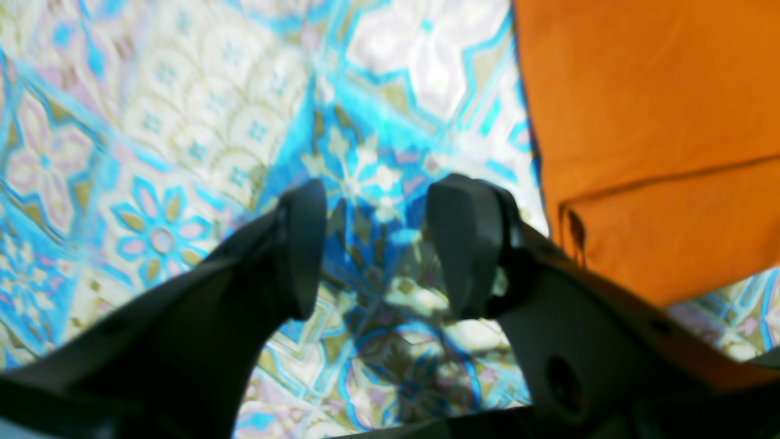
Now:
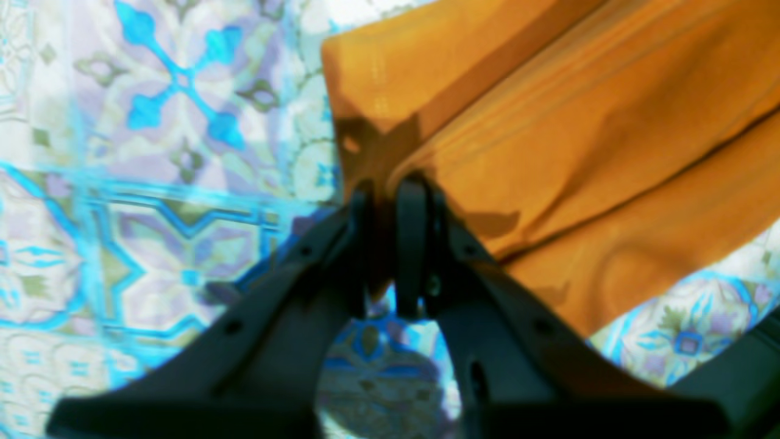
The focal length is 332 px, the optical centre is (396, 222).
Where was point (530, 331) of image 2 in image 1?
on the gripper
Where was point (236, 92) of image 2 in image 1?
out of view
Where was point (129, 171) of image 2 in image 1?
out of view
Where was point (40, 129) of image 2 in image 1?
out of view
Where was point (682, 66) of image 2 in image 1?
out of view
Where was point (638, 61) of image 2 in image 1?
out of view
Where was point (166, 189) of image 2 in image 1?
out of view
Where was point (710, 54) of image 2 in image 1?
out of view
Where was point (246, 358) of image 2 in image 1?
on the gripper
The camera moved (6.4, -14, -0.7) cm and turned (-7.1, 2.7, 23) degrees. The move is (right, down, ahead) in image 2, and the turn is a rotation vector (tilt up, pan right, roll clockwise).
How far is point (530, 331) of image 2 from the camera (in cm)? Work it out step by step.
In image 1: it moves with the camera, so can't triangulate
Depth by eye ≈ 6.3 cm
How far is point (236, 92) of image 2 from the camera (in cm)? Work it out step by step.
In image 1: out of view, so can't triangulate
Depth by eye ≈ 13.2 cm
